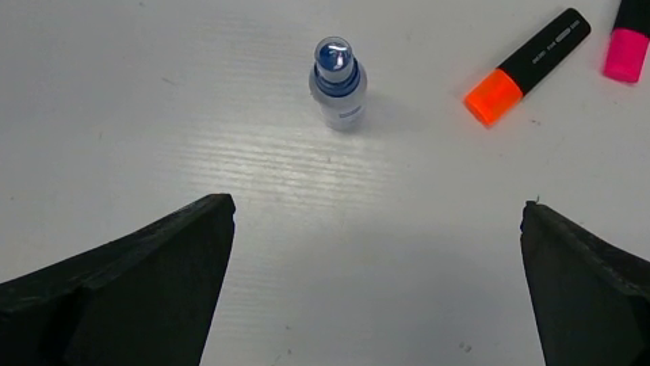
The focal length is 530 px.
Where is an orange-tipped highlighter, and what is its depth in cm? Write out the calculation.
Pixel: (535, 58)
Edge pixels: (515, 52), (540, 79)
Apparent size = √((540 - 515)² + (79 - 52)²) = 37 px
Real size ≈ 2.5 cm
Distance from the camera = focal length · real size / apparent size = 530 · 2.5 / 37 = 35.8 cm
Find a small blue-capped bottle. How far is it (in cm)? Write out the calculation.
Pixel: (336, 82)
Edge pixels: (309, 83), (366, 83)
Apparent size = 366 - 309 = 57 px
Real size ≈ 2.9 cm
Distance from the camera = focal length · real size / apparent size = 530 · 2.9 / 57 = 27.0 cm
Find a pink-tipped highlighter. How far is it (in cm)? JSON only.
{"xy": [641, 3], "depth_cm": 37.4}
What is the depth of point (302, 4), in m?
0.369
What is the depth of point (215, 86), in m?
0.358
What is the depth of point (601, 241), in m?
0.106
